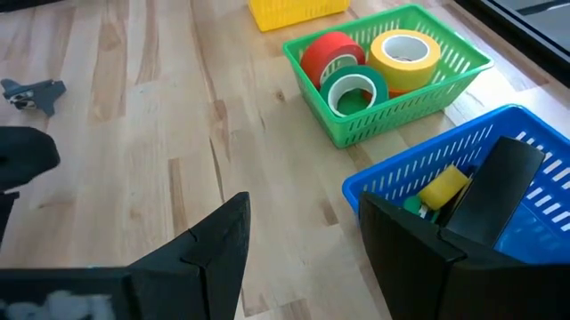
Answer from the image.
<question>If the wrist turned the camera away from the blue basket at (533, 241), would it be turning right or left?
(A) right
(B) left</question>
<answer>(B) left</answer>
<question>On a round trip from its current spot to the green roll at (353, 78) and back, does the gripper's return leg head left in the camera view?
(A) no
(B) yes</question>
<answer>(B) yes</answer>
